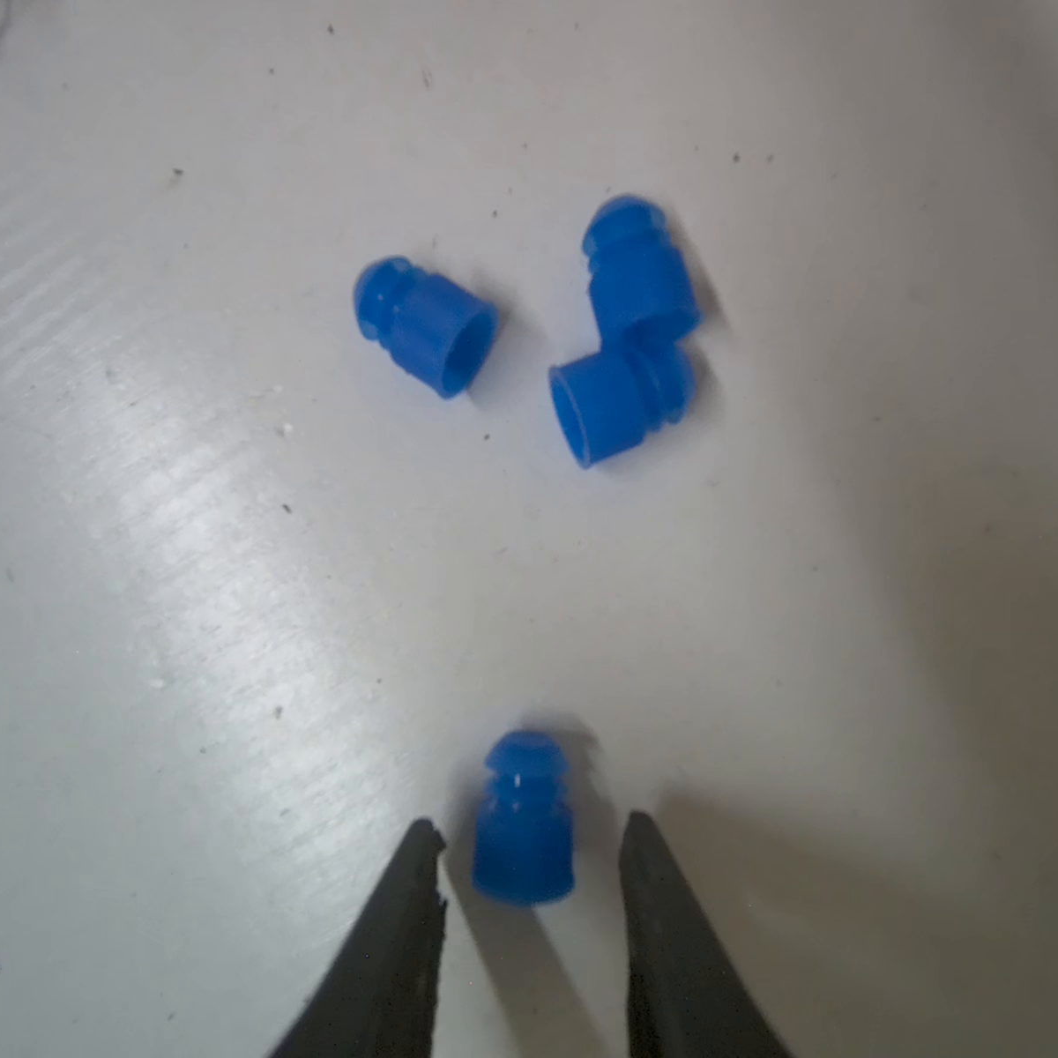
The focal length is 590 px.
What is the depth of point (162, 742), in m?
0.10
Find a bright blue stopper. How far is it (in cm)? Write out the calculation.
Position in the image: (423, 317)
Opposite edges: (356, 285), (484, 360)
Span in the image = sqrt((484 - 356)^2 + (360 - 285)^2) = 148 px
True span: about 2.3 cm
Distance = focal length * true span / span in the image = 590 * 2.3 / 148 = 9.2 cm
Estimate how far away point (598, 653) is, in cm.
10.5
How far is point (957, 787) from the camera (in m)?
0.10
